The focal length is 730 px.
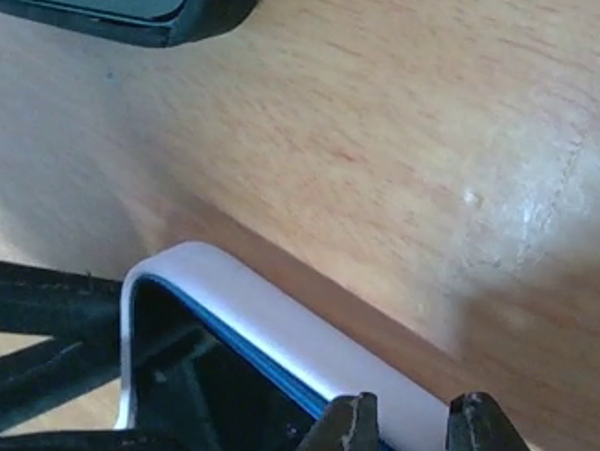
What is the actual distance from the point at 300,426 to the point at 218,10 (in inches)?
2.41

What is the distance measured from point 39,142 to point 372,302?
0.093 m

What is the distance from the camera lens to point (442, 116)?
88 mm

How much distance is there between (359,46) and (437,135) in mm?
16

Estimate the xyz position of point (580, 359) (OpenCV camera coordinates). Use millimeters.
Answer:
(34, 17, 86)

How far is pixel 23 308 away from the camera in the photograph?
0.141 m

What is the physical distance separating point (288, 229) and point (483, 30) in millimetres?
49

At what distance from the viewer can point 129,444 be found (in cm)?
11.8

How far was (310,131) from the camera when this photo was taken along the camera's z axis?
0.106 m

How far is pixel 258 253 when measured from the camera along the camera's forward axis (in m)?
0.124

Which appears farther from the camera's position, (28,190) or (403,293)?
(28,190)

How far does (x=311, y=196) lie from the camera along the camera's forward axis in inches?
4.34

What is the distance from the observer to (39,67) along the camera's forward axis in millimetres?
154

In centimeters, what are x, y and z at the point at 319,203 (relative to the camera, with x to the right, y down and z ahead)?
(0.3, -0.3, 11.0)

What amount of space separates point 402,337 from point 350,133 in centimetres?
3.1

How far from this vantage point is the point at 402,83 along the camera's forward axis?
0.298 ft

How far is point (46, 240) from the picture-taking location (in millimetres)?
180

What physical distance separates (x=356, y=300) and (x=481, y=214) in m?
0.029

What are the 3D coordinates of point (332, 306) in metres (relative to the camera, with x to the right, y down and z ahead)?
(0.005, 0.013, 0.116)

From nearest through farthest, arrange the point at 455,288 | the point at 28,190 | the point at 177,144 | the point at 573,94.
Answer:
the point at 573,94 < the point at 455,288 < the point at 177,144 < the point at 28,190

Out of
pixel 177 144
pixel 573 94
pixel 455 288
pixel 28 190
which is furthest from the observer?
pixel 28 190

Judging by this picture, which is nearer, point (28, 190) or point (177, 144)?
point (177, 144)
